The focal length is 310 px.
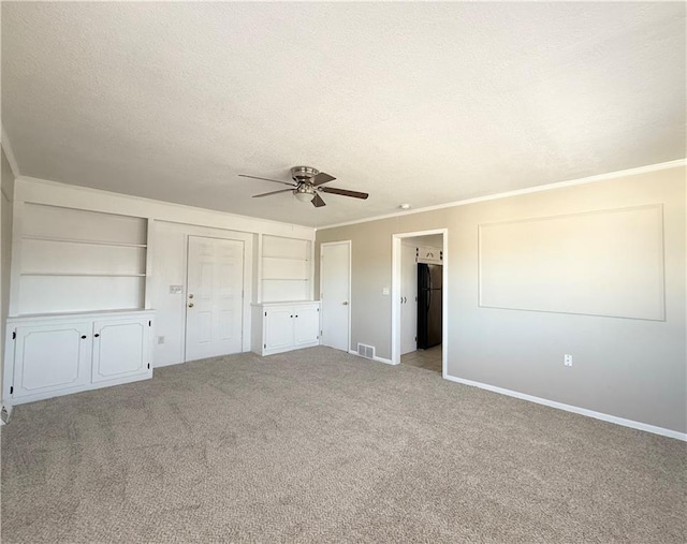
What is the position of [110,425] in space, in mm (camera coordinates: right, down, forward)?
(-2046, 1345, 2682)

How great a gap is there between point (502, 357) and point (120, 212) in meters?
5.15

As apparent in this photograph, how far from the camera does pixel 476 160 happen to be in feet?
8.77

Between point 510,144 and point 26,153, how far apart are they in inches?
161

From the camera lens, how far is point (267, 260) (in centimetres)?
577

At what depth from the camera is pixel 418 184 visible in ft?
11.0

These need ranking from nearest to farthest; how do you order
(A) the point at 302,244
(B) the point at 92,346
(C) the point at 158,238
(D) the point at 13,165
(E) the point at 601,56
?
(E) the point at 601,56 → (D) the point at 13,165 → (B) the point at 92,346 → (C) the point at 158,238 → (A) the point at 302,244

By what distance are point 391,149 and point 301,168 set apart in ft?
2.79

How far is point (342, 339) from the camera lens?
5645 millimetres

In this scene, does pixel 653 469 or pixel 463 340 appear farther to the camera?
pixel 463 340

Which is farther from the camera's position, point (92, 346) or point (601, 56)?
point (92, 346)

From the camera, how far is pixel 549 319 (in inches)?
131

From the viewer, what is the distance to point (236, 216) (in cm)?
512

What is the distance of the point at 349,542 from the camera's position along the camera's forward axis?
5.03 feet

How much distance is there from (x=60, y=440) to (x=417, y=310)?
4.97 metres

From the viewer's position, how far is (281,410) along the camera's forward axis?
3.07 meters

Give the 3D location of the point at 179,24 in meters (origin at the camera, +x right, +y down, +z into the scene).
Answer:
(-0.69, -1.04, 1.29)

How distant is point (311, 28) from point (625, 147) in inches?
102

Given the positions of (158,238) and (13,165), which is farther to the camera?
(158,238)

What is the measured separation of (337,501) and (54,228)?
4343 millimetres

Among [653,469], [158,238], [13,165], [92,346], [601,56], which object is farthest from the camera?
[158,238]

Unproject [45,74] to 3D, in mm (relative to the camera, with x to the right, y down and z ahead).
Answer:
(-1576, -1045, 1619)

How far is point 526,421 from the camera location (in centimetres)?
291
